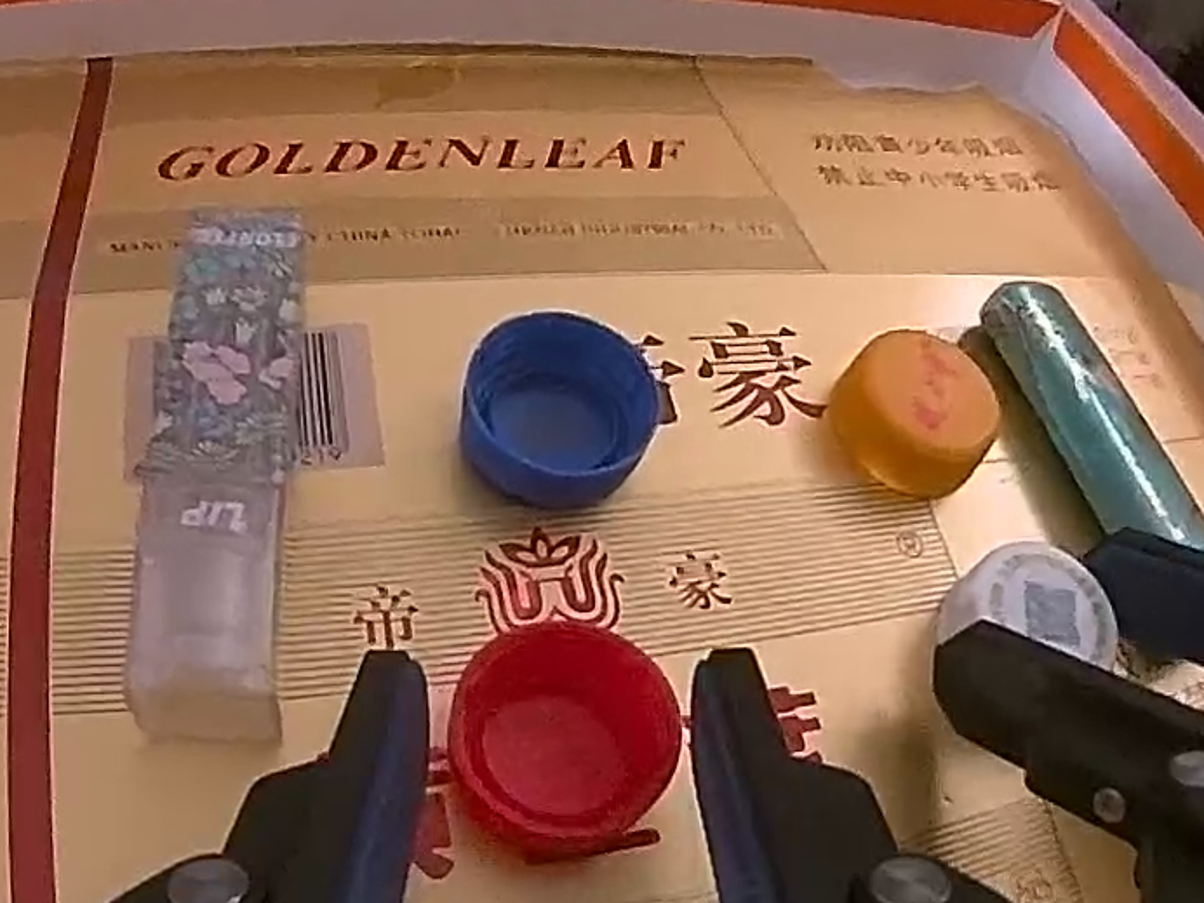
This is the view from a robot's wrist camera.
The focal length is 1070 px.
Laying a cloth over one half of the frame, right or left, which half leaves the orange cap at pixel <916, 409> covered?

right

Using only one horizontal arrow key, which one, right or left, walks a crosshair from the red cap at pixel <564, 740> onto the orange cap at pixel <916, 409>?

right

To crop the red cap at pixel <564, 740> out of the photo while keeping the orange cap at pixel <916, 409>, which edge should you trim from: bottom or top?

bottom

